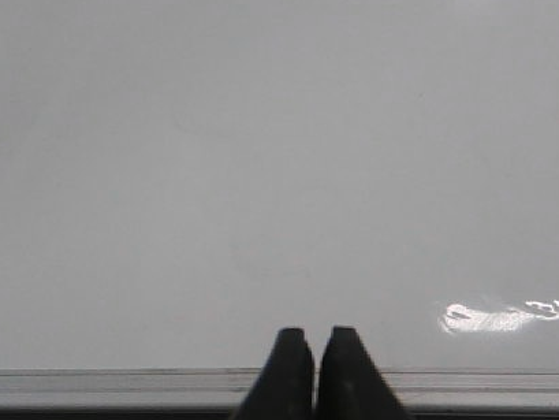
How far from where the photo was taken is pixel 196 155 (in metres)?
0.369

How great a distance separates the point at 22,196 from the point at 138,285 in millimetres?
86

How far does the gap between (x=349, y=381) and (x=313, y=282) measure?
0.249m

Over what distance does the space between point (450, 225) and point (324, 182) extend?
0.225 feet

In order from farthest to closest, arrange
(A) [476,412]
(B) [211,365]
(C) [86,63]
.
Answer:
(C) [86,63] → (B) [211,365] → (A) [476,412]

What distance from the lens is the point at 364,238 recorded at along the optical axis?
34.4 centimetres

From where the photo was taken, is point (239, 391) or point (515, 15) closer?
point (239, 391)

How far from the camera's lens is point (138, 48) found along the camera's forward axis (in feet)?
1.287

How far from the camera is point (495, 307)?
12.83 inches

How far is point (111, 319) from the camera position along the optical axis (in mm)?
355

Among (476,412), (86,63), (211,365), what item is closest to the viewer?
(476,412)

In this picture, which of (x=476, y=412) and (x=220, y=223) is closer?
(x=476, y=412)

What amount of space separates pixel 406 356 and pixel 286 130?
0.133 meters

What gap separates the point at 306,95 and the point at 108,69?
11.7 centimetres

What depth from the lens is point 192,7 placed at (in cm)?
39.4

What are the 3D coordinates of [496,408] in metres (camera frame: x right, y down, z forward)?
(0.101, 0.092, 0.313)

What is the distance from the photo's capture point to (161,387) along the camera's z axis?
1.120 ft

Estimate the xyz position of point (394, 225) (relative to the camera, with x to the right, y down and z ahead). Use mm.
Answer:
(59, 8, 343)

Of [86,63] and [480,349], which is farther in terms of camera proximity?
[86,63]

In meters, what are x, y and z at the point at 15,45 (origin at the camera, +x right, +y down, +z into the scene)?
(-0.155, -0.097, 0.407)

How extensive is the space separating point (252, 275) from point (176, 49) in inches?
5.47

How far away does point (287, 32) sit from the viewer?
37.9 cm

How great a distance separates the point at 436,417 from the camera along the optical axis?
319 millimetres
